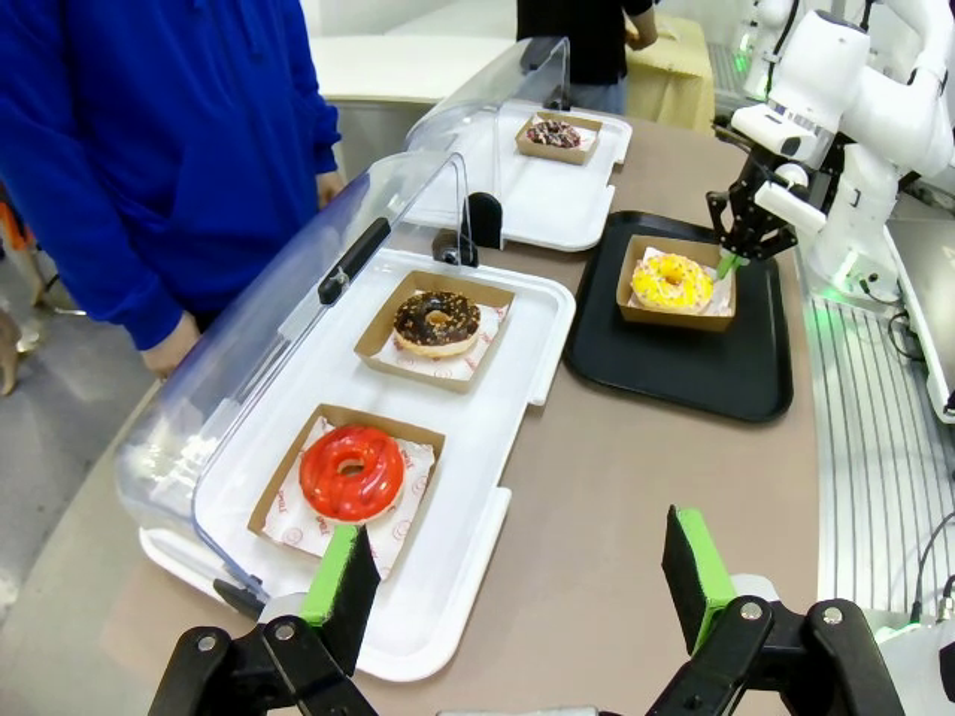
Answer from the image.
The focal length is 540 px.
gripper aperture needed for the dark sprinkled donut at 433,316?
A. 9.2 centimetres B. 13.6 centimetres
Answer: A. 9.2 centimetres
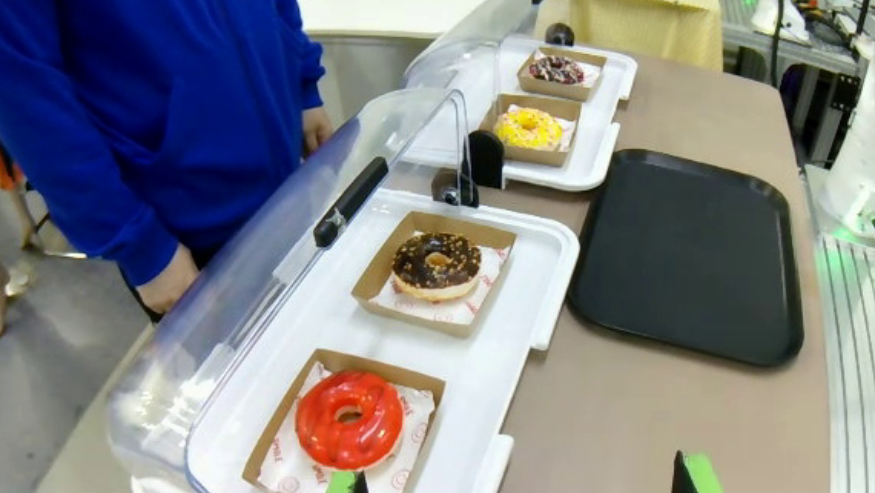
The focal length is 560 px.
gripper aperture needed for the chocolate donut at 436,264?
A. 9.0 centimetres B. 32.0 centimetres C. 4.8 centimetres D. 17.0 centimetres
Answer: A. 9.0 centimetres
